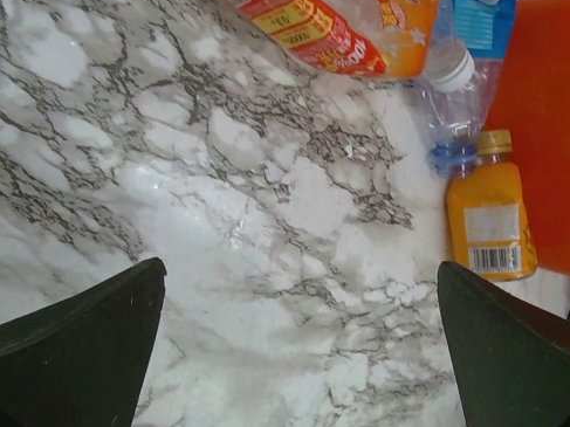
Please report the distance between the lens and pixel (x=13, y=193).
19.3 cm.
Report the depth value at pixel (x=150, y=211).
22.6 cm.
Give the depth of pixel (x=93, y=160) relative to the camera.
20.9 cm.
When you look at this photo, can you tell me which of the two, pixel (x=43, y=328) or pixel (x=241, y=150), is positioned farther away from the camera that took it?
Pixel (x=241, y=150).
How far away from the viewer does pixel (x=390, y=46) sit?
23.0 cm.
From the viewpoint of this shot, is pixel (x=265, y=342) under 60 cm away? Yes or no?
Yes.
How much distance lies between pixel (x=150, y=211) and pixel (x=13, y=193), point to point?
5.7 cm.
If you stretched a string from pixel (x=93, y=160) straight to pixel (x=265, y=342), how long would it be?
14.3 cm.
